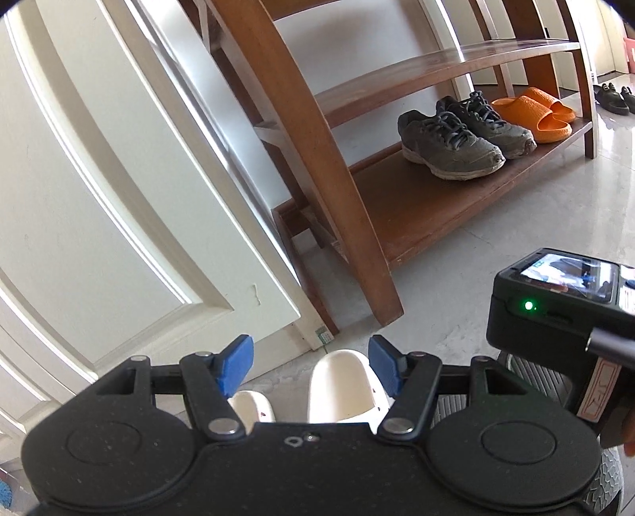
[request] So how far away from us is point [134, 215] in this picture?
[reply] 9.7 inches.
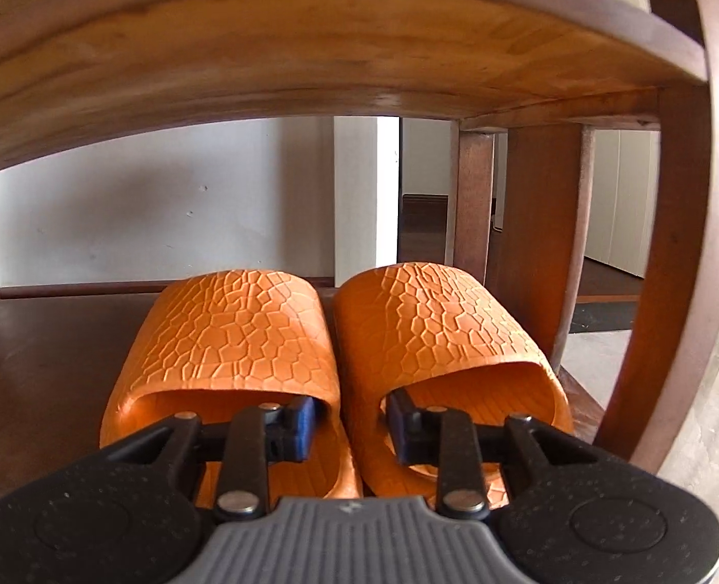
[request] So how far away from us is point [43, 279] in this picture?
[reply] 15.1 inches.
